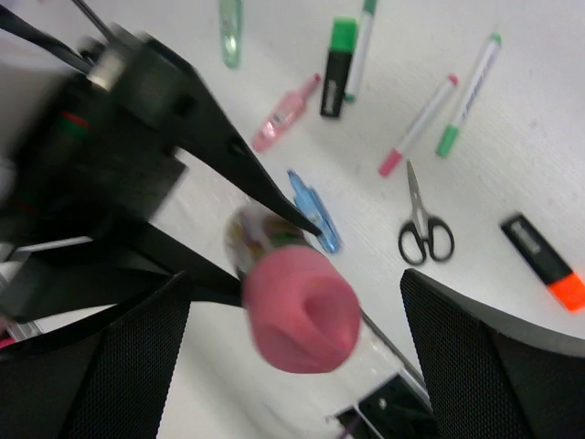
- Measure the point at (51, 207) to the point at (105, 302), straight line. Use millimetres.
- roughly 44 millimetres
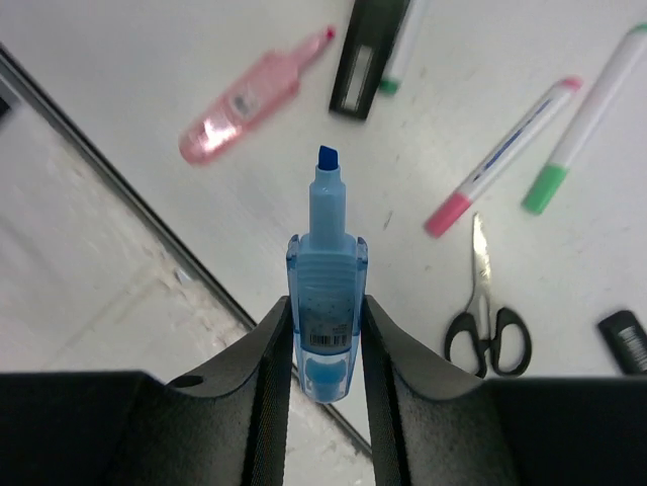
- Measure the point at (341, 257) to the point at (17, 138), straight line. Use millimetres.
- roughly 253 millimetres
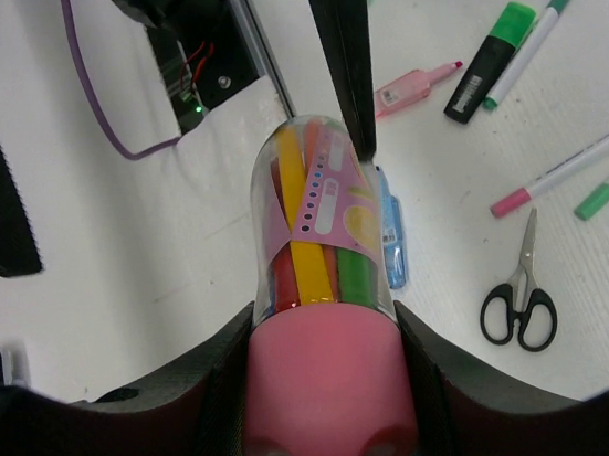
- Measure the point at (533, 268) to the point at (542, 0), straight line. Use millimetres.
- roughly 228 millimetres
